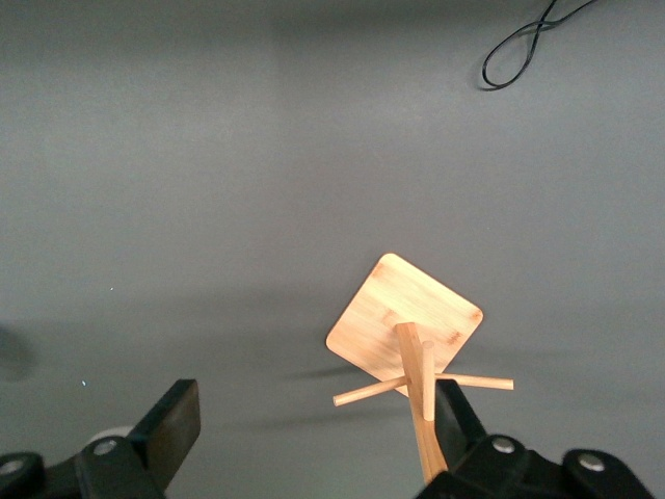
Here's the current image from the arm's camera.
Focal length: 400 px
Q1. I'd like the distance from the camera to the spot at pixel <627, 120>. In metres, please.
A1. Somewhere near 0.494 metres.

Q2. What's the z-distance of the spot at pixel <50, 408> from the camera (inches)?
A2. Somewhere near 24.2 inches.

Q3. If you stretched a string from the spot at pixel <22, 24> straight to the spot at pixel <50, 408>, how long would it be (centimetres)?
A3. Around 54.3 centimetres.

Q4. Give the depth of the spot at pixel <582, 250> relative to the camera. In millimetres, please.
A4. Roughly 528 millimetres.

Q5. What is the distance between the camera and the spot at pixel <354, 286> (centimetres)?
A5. Roughly 55.3 centimetres.

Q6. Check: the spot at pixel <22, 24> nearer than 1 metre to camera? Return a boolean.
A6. true

